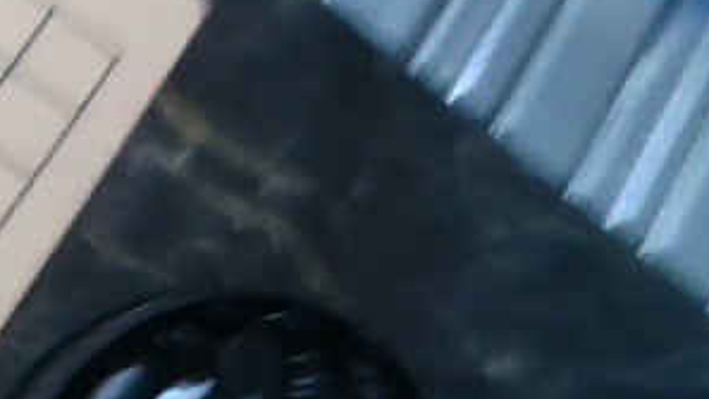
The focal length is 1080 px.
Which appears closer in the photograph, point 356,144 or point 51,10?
point 51,10

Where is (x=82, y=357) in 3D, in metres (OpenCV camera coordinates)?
(-0.066, 0.038, 0.257)

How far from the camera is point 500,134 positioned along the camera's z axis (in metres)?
0.389

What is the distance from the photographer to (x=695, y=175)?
42.9 centimetres

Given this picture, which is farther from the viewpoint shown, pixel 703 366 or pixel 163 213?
pixel 703 366

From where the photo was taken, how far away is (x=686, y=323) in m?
0.414

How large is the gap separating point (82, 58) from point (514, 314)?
170 millimetres

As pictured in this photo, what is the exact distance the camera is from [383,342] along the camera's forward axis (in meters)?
0.354

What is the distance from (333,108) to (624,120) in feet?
0.406

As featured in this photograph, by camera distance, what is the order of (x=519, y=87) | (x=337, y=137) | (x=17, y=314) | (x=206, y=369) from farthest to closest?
(x=519, y=87), (x=337, y=137), (x=17, y=314), (x=206, y=369)

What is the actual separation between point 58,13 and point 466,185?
148 mm

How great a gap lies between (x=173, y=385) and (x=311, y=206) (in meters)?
0.091

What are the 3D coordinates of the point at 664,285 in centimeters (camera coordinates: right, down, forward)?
(11.7, 3.3, 41.2)

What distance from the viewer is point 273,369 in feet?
0.954

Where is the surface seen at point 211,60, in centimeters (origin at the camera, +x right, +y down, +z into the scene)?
(-4.5, -4.4, 34.1)

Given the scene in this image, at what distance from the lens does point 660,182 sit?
0.420m

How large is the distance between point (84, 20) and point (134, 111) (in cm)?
3.1

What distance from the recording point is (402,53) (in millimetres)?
375

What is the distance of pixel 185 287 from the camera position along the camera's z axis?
1.071 feet

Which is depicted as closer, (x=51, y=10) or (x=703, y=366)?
(x=51, y=10)

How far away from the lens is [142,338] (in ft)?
0.888

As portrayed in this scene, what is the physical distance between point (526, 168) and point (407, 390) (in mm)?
119

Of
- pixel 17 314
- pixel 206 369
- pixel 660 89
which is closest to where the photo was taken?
pixel 206 369
